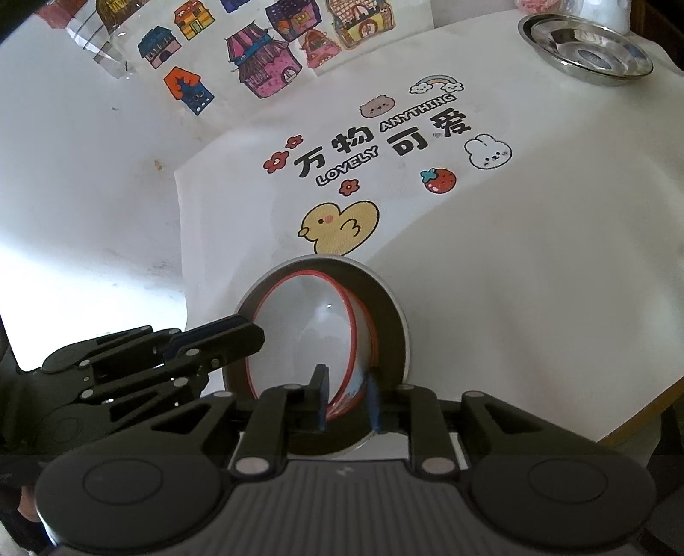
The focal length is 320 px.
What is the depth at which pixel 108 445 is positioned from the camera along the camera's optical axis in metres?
0.05

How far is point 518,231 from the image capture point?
207 millimetres

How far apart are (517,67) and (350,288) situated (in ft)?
1.08

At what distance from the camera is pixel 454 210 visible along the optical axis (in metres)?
0.23

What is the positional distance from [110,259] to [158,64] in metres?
0.41

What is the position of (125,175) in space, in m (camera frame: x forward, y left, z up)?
(0.377, 0.342, 0.188)

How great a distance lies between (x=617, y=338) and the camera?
157mm

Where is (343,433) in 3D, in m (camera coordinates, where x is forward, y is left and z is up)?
(0.145, 0.002, -0.066)

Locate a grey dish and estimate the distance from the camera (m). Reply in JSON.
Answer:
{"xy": [385, 308], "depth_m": 0.172}

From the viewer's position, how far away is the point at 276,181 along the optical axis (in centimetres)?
31.4

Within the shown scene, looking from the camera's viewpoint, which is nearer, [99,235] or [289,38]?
[289,38]

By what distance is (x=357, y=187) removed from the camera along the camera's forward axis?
0.27 m

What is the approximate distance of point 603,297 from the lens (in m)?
0.17

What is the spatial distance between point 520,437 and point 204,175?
43.5cm

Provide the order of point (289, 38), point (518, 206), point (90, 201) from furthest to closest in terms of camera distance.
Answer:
1. point (90, 201)
2. point (289, 38)
3. point (518, 206)

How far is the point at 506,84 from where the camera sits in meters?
0.25

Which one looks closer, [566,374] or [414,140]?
[566,374]

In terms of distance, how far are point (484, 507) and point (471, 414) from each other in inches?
1.48

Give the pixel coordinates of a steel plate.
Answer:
(586, 49)
